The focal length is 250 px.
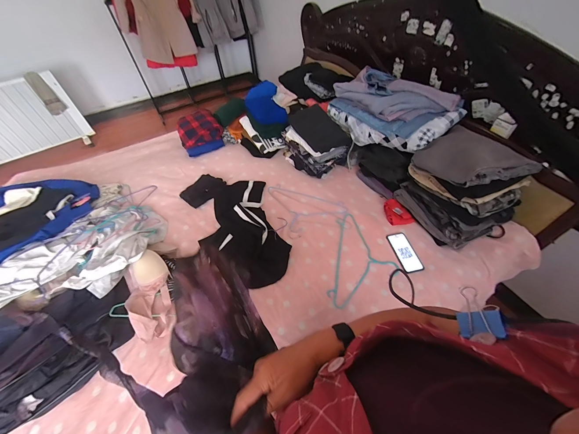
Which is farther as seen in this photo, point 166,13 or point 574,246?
point 166,13

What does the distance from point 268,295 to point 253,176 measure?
63.7cm

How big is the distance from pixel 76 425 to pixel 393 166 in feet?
4.46

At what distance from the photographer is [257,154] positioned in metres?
1.44

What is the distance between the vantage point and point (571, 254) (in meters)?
1.00

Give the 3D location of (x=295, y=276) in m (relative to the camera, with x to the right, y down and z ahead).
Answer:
(0.024, 0.219, 0.938)

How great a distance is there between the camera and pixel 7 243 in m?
0.90

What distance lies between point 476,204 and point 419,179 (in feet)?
0.72

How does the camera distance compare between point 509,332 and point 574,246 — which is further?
point 574,246

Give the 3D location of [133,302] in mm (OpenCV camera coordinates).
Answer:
(-536, 295, 869)

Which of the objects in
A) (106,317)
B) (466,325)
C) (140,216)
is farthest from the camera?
(140,216)

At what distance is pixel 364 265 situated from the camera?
3.136 feet

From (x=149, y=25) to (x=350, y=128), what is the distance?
2.13 meters

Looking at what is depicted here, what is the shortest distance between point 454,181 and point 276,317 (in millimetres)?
734

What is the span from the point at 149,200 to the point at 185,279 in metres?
0.96

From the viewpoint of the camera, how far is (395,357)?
27.3 centimetres

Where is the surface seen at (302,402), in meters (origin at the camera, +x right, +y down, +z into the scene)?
(0.014, 0.212, 0.289)

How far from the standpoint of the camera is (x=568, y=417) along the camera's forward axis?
16.5 cm

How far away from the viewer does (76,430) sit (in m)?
0.68

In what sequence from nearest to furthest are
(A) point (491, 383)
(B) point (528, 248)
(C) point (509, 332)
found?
(A) point (491, 383)
(C) point (509, 332)
(B) point (528, 248)

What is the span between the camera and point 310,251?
3.278ft

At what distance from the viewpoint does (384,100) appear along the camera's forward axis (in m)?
1.03
